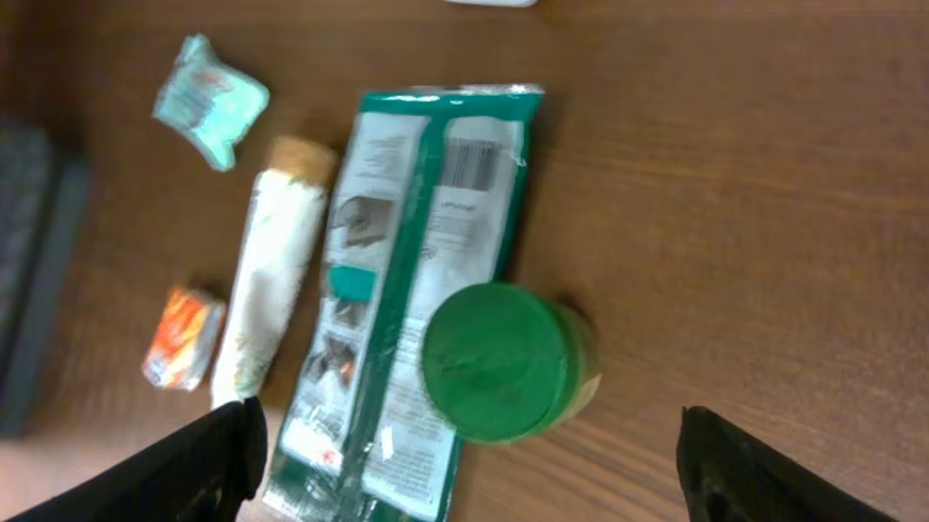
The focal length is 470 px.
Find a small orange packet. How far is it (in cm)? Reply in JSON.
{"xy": [176, 364], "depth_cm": 36.9}
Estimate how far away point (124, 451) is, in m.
0.418
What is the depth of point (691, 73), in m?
0.264
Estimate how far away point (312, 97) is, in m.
0.398
